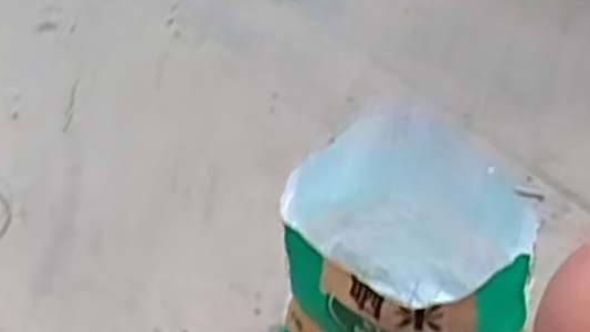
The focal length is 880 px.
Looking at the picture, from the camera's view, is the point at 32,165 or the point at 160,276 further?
the point at 32,165

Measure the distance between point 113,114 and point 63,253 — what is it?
10.04 inches

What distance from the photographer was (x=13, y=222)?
1227 mm

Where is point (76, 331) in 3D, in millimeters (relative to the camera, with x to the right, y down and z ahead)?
(-268, 203, 1060)

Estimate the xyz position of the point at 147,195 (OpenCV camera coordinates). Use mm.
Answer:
(-208, 41, 1223)

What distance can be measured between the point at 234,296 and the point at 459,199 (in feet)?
1.084

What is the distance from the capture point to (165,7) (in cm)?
159.8

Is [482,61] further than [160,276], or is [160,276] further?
[482,61]

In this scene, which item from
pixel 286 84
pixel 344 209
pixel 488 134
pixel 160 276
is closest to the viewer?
pixel 344 209

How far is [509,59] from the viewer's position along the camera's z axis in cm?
141.6

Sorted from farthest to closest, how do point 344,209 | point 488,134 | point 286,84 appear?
point 286,84
point 488,134
point 344,209

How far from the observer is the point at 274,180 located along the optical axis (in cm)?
121.4

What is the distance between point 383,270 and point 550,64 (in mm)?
587

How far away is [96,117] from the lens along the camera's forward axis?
1.346 m

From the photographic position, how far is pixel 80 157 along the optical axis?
130.6 centimetres

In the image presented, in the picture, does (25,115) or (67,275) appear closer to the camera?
(67,275)

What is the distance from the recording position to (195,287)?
1.095 meters

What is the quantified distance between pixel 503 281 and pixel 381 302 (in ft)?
0.357

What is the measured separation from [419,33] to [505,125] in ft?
0.906

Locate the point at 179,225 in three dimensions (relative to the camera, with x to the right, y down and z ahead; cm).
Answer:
(-15.7, 8.0, 117.9)

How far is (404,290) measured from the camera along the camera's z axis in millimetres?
1026

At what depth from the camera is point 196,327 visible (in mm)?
1044

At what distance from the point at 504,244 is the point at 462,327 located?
7.01 inches
